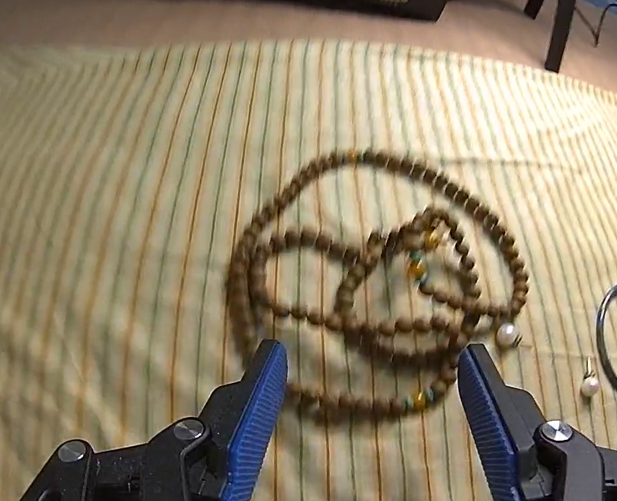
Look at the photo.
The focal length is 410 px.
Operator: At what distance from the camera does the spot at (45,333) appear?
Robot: ~13.7 cm
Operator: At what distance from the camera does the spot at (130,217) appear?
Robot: ~16.5 cm
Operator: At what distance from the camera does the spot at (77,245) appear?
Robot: ~15.5 cm
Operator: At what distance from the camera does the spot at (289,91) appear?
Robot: ~21.3 cm
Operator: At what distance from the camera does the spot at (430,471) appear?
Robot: ~13.0 cm
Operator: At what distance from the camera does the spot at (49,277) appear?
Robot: ~14.7 cm
